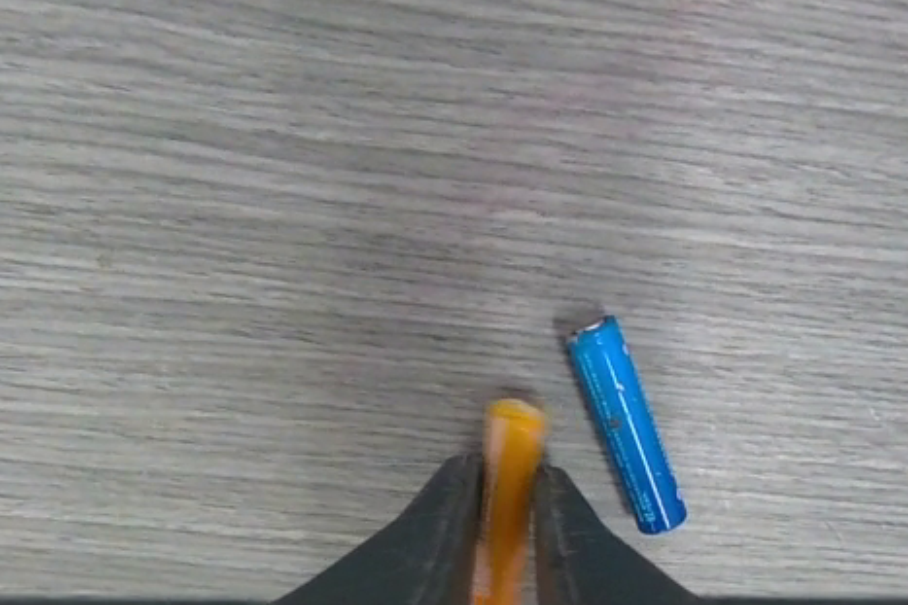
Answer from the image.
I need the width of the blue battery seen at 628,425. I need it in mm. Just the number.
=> 11
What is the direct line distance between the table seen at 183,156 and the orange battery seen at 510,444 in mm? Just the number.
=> 79
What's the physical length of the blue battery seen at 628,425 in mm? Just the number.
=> 43
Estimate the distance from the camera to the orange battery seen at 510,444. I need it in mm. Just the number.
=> 143
